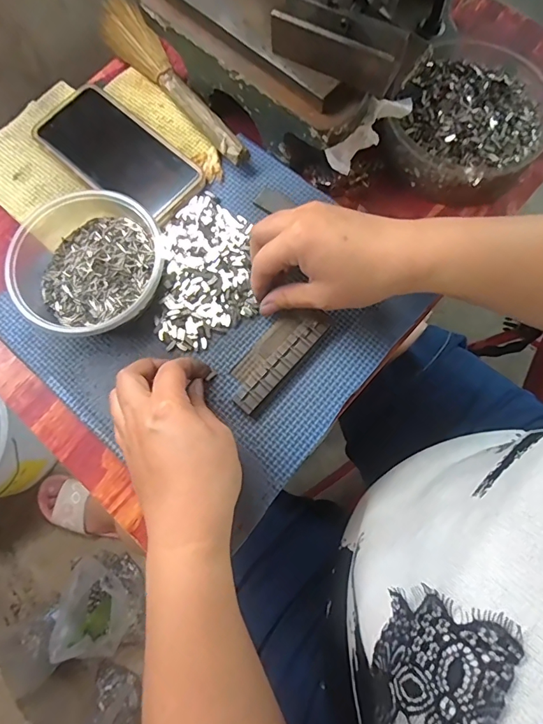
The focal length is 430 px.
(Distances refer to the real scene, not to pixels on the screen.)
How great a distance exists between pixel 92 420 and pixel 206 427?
11.6 cm

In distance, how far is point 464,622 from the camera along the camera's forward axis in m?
0.18

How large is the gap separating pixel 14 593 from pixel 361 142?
3.423 feet

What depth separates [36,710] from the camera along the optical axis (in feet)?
2.47

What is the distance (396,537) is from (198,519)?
149mm

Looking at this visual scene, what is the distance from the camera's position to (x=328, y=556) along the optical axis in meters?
0.44

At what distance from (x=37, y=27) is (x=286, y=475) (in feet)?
1.92

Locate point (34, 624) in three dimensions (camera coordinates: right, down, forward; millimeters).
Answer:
(-448, 496, 811)

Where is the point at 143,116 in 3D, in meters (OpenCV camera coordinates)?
(-0.121, -0.230, 0.404)

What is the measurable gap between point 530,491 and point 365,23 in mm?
308

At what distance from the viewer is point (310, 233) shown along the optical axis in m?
0.27

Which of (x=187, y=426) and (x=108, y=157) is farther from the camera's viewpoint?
(x=108, y=157)

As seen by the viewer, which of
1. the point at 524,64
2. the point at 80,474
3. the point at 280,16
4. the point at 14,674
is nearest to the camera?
the point at 280,16

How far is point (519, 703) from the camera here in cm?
15.8

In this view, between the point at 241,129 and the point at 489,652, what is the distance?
0.41 meters

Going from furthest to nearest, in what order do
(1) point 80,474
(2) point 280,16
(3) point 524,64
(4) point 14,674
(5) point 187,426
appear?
(4) point 14,674 → (3) point 524,64 → (1) point 80,474 → (2) point 280,16 → (5) point 187,426

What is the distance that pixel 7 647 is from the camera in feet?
2.57

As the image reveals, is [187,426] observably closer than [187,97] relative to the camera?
Yes

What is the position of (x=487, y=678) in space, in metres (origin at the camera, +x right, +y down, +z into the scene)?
(0.083, 0.122, 0.166)

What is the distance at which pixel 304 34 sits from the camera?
0.29 metres

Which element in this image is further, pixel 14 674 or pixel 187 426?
pixel 14 674

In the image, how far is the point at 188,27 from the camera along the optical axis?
0.34 meters

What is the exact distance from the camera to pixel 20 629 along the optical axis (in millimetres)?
832
